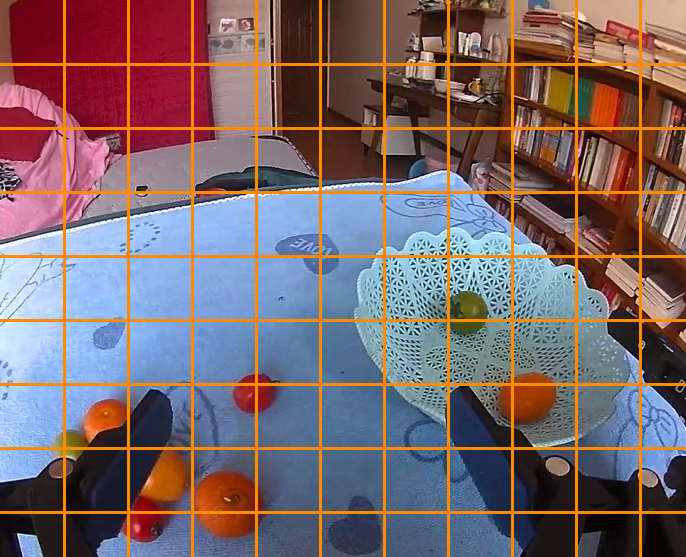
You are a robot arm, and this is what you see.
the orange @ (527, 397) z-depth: 209 mm
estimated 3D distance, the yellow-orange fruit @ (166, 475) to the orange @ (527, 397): 225 mm
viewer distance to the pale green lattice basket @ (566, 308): 277 mm
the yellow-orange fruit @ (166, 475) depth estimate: 161 mm
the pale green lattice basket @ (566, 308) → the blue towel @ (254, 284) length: 288 mm
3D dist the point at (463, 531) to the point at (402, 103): 2958 mm
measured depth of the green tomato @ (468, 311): 280 mm
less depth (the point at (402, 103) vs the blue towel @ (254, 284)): the blue towel @ (254, 284)
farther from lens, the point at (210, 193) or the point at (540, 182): the point at (540, 182)
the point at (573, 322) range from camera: 268 mm
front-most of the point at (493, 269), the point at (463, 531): the point at (463, 531)
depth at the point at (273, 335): 286 mm
